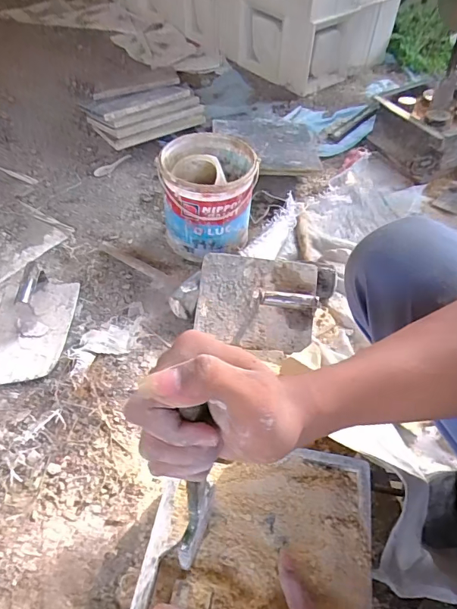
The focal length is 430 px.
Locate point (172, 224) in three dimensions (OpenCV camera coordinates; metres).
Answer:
(-0.112, -0.159, 0.859)

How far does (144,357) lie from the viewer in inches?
29.46

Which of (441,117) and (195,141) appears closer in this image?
(195,141)

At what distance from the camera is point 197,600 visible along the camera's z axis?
0.412 meters

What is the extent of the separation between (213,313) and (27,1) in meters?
1.630

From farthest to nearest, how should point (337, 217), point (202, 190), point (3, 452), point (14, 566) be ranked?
point (337, 217)
point (202, 190)
point (3, 452)
point (14, 566)

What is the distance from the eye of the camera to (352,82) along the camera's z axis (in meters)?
1.413

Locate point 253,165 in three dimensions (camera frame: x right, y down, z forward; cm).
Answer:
(4.7, -25.9, 80.6)

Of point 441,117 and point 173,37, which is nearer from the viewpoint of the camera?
point 441,117

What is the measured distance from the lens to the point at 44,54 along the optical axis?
1.463 meters

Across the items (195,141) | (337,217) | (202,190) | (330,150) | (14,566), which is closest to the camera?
(14,566)

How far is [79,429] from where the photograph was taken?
0.661m

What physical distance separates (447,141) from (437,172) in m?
0.078

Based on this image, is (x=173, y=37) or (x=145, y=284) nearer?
(x=145, y=284)

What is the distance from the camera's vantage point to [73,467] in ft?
2.044

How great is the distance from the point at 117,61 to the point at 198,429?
5.029 feet

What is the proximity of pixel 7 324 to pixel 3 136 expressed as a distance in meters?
0.675

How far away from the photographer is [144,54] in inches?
55.82

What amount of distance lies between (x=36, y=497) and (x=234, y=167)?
0.679 m

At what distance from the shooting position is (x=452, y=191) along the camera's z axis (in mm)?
1099

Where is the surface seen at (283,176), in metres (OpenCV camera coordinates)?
(0.128, -0.299, 1.015)

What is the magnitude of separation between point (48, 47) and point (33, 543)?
5.092ft

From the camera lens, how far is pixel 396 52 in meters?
1.565
